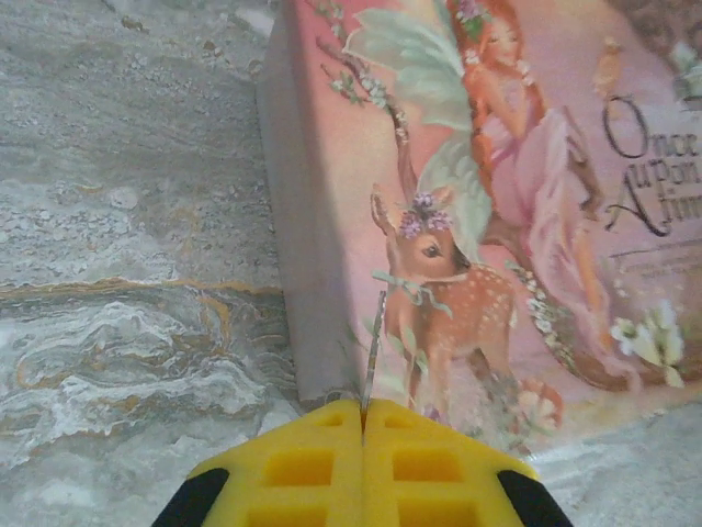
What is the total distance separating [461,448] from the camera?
0.070 meters

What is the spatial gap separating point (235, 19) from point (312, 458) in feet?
0.709

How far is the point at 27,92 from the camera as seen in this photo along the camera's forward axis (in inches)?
6.88

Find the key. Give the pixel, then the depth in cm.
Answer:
[374, 346], 11.6 cm

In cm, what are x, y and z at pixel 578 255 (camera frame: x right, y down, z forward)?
(7.9, -0.3, 15.2)

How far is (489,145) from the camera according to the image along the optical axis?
0.146 meters

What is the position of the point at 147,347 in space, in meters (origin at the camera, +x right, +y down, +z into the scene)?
(-0.085, 0.034, 0.175)

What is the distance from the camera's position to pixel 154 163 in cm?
18.8

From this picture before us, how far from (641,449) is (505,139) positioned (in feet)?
0.742

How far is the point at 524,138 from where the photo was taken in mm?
152

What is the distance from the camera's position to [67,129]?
17.8cm

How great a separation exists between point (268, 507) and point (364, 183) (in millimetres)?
89

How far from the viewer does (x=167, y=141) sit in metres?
0.191

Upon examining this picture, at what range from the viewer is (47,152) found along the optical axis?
0.174 metres

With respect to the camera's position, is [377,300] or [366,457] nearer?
[366,457]

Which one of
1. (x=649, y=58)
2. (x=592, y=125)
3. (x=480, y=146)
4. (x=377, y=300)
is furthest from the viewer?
(x=649, y=58)

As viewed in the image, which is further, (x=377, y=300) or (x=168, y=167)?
(x=168, y=167)

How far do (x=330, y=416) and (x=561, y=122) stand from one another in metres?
0.140
